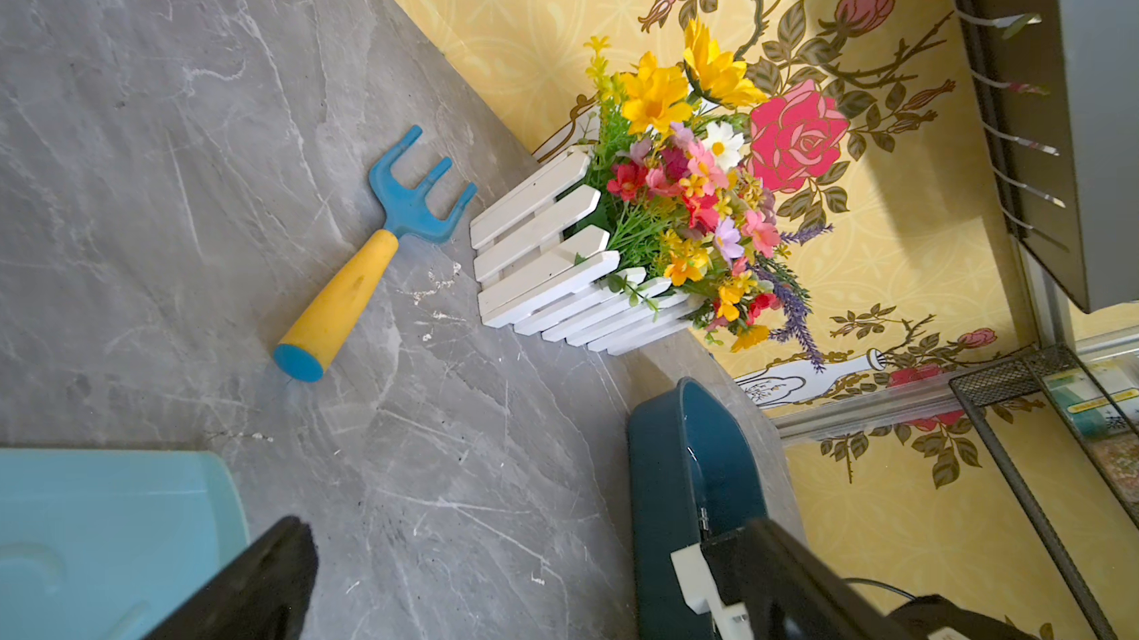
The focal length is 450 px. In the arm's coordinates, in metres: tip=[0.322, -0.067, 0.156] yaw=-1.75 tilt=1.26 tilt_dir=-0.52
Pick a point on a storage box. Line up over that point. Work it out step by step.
Storage box: at (688, 491)
Where the gripper would land: (246, 591)
Error right in the image ≈ 0.281 m
Error up in the image ≈ 0.074 m
Image right, in the arm's axes = (cos(yaw), sin(yaw)) = (cos(-1.75), sin(-1.75)) = (-0.178, -0.984)
Image up, in the arm's axes = (-sin(yaw), cos(yaw)) = (0.984, -0.178)
Move = error right × image right + error up × image up = 0.281 × (-0.178, -0.984) + 0.074 × (0.984, -0.178) = (0.023, -0.290) m
New position = tip + move = (0.322, -0.067) + (0.023, -0.290) = (0.345, -0.357) m
Length of the move = √(0.023² + (-0.290)²) = 0.291 m
Already lined up (within 0.02 m)? 0.291 ≥ 0.02, so no
